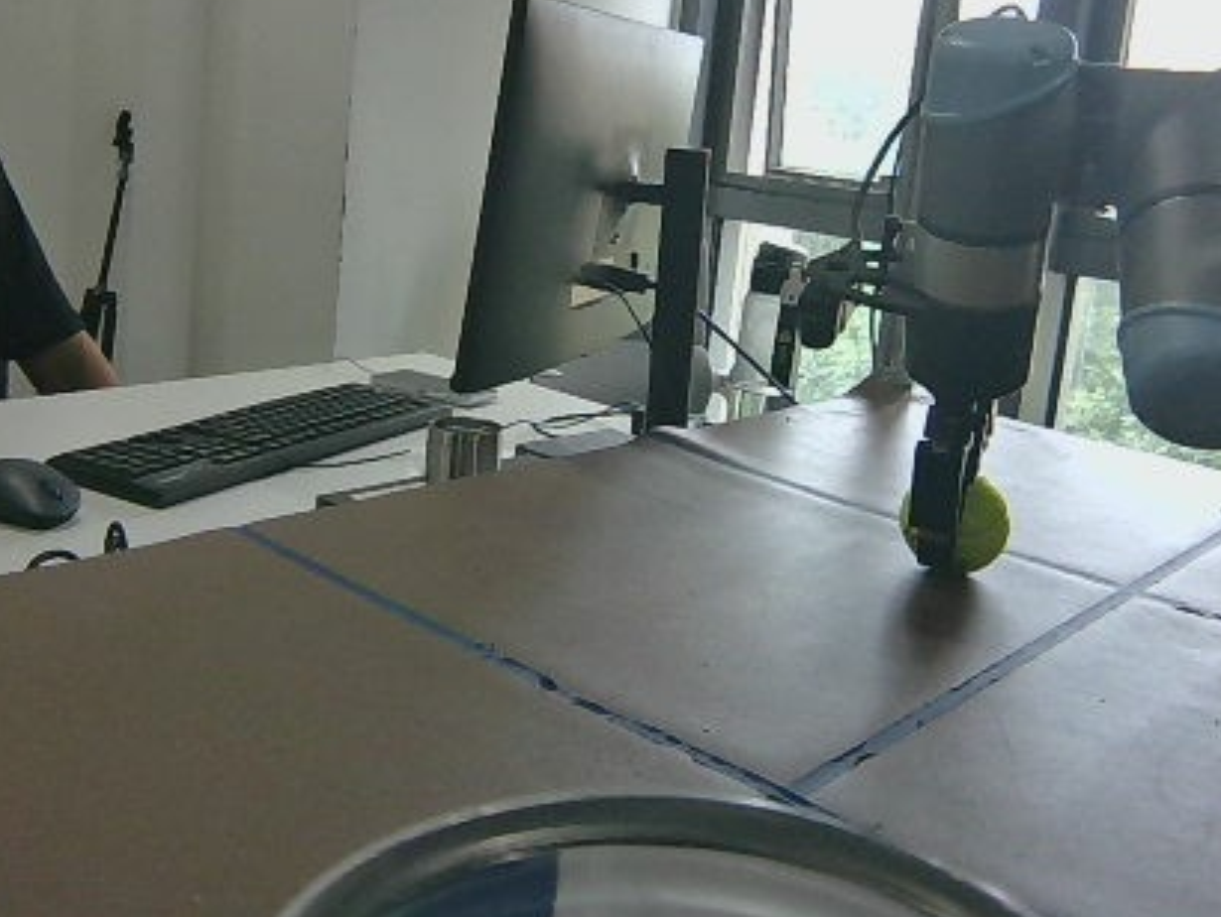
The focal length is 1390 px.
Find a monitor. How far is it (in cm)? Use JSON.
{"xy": [597, 93], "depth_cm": 120.8}
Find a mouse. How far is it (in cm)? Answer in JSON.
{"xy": [1, 489], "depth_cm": 110.2}
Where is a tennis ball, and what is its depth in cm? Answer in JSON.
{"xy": [987, 516], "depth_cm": 85.7}
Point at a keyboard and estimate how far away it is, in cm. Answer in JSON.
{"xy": [168, 465], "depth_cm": 122.3}
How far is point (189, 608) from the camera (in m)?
0.710
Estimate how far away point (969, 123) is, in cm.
69.4
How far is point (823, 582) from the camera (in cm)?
84.3
